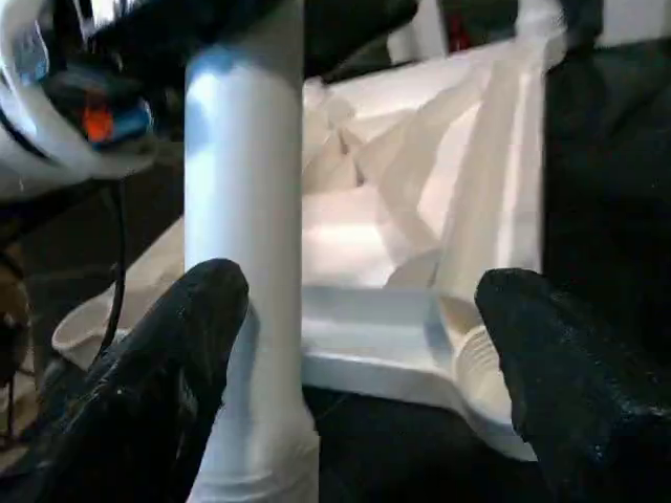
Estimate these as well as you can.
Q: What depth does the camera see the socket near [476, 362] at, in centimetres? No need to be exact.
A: 21 cm
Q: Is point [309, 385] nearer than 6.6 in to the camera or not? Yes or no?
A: No
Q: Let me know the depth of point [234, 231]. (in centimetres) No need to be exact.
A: 13 cm
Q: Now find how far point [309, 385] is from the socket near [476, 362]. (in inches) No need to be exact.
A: 4 in
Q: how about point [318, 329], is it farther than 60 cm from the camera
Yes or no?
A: No
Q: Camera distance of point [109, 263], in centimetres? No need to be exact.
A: 53 cm
